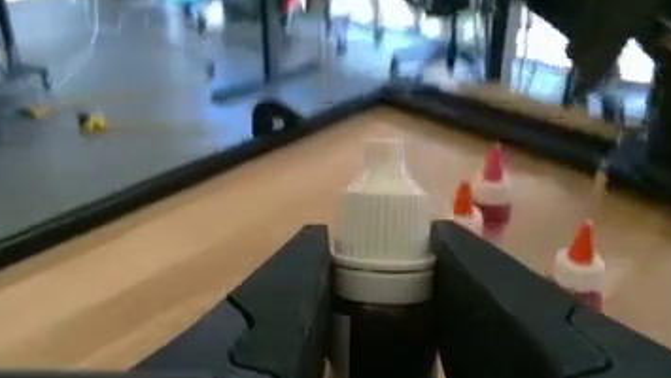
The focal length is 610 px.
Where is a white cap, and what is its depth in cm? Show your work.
Pixel: (388, 210)
Endpoints: (383, 140), (383, 271)
Apparent size = 271 - 140 = 131 px
Real size ~ 2.2 cm
Depth = focal length * real size / apparent size = 610 * 2.2 / 131 = 10.2 cm
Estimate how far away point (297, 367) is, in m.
0.066
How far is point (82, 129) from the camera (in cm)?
304.1
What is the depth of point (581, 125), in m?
0.754
